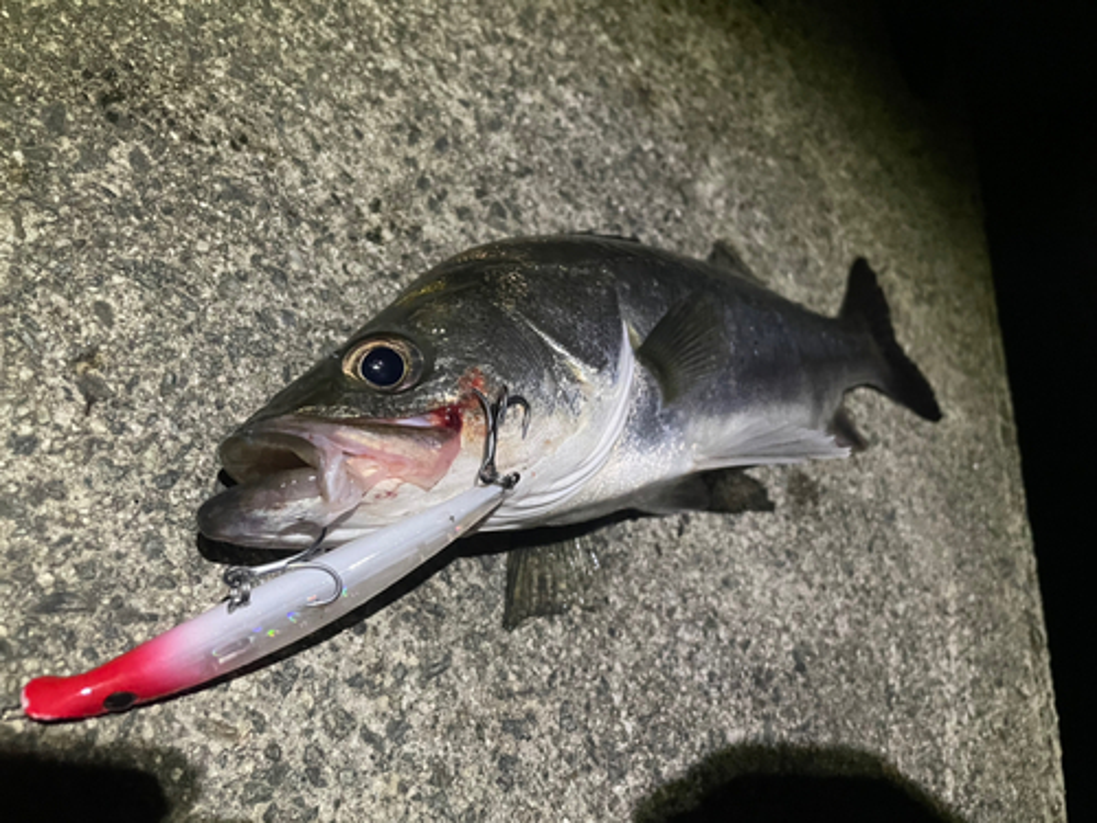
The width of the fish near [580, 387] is 8 cm.
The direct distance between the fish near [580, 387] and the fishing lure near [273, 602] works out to 10 cm.
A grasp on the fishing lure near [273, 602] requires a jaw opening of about 2 cm.
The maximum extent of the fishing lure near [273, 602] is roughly 13 cm.
